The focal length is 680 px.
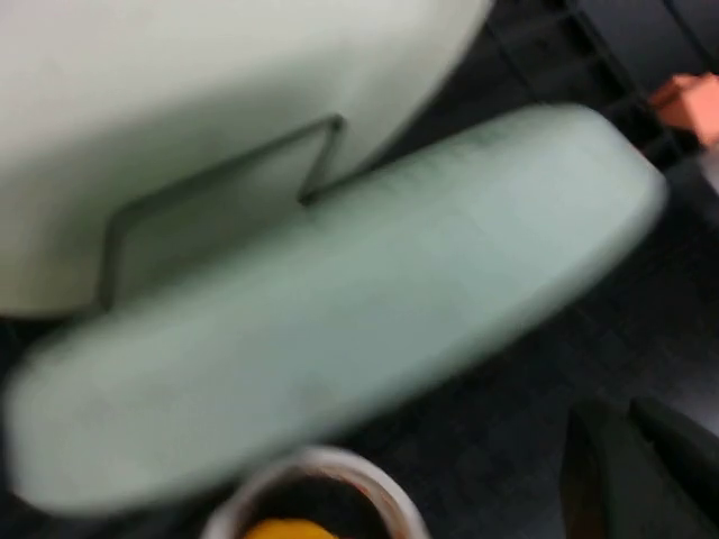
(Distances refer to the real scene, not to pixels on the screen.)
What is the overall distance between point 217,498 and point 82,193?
5.33 inches

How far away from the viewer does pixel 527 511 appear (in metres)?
0.326

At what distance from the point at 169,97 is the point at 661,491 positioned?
199 mm

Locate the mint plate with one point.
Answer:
[337, 337]

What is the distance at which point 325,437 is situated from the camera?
0.312 meters

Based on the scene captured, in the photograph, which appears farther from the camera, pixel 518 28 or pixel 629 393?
pixel 518 28

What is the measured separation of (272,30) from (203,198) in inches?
2.85

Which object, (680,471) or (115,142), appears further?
(115,142)

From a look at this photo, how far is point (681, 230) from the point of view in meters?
0.410

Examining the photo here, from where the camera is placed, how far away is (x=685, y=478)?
0.090 meters

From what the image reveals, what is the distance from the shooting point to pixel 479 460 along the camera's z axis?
329mm

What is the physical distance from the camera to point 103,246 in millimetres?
258

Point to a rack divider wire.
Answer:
(215, 173)

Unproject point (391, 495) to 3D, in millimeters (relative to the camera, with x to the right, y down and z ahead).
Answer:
(15, 94, 294)

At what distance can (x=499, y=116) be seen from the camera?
401 millimetres

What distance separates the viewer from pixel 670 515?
0.078m

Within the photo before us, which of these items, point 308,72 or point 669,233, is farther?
point 669,233

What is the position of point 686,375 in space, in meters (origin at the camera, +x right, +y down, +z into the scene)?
(0.182, 0.053, 0.376)

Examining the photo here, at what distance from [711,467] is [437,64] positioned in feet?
0.665
